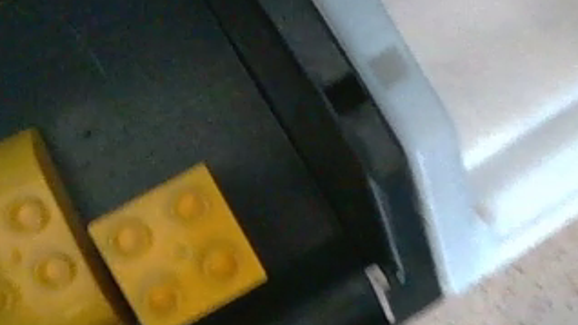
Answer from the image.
Q1. If the yellow lego @ (175, 247) were slid sideways to the nearer side edge of the photo, which edge would it reach, right or left?
A1. left

Q2. Suppose a robot drags the yellow lego @ (175, 247) a little to the right. Relative to the image, is that toward the centre or away from the centre?
A2. toward the centre

